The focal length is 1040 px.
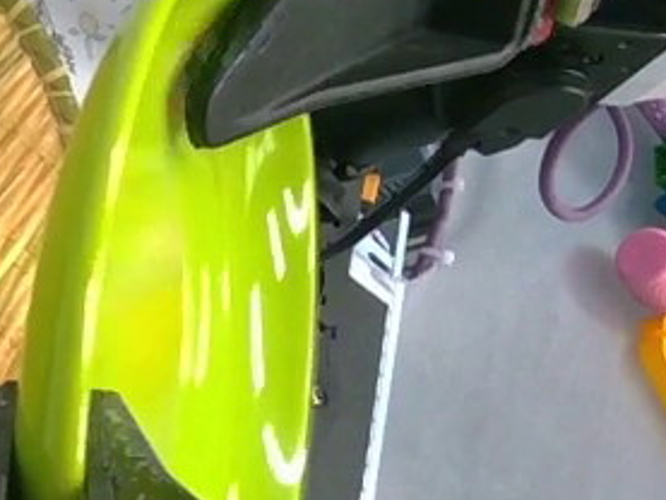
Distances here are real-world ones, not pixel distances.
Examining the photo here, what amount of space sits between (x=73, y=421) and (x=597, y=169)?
0.661 m

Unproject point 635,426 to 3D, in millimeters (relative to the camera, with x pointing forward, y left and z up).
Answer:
(695, -178, -109)

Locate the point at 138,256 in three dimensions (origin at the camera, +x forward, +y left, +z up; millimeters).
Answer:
(159, 30, -1)

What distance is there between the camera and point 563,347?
64.0cm

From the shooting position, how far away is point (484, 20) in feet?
0.730

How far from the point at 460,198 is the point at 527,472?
0.146m

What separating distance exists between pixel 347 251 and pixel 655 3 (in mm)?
157

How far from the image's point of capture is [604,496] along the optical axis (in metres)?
0.639

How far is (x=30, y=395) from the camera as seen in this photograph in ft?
0.338

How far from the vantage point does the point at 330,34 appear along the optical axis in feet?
0.629

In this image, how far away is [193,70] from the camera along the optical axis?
6.84 inches

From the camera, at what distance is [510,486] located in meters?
0.555

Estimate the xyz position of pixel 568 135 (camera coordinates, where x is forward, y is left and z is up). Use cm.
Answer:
(70.8, -14.1, 7.1)

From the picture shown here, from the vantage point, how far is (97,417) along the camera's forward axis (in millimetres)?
122

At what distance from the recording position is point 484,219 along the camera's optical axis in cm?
59.9
